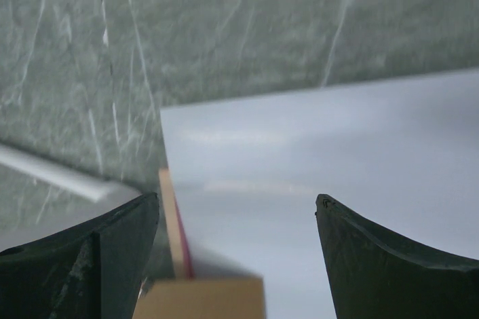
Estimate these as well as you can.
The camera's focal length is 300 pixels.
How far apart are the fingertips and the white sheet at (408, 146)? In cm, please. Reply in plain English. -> About 14.6 cm straight-line.
